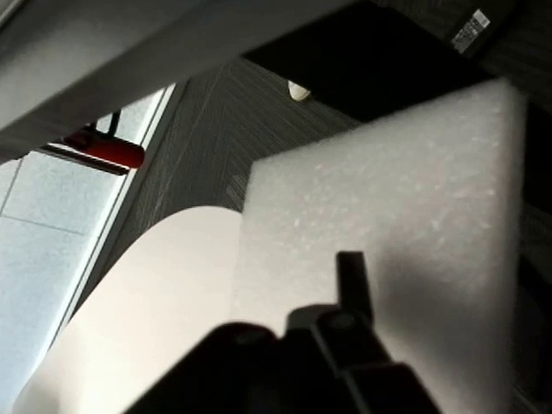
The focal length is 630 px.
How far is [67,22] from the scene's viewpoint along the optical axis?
187 millimetres

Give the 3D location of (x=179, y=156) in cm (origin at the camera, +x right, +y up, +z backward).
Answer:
(-35.0, 18.5, -232.2)

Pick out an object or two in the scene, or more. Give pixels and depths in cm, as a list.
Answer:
- foam (342, 203): 17.9 cm

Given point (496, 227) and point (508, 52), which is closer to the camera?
point (496, 227)

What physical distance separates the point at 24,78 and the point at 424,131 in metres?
0.13

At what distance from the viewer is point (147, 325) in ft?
1.03

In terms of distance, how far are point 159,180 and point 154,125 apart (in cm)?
26.7

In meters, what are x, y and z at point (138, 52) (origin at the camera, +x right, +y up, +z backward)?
(-0.029, 0.033, -0.137)

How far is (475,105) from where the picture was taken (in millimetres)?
151

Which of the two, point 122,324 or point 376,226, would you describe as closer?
point 376,226

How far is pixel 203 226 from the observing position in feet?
0.96

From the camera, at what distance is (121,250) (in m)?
2.58

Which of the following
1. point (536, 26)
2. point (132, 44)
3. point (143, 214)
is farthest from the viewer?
point (143, 214)

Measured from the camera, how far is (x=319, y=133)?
5.376 ft

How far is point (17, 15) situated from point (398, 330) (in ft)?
0.65

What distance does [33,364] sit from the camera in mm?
2913

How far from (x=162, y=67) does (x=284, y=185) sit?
0.240 ft

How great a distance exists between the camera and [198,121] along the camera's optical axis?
2.25m
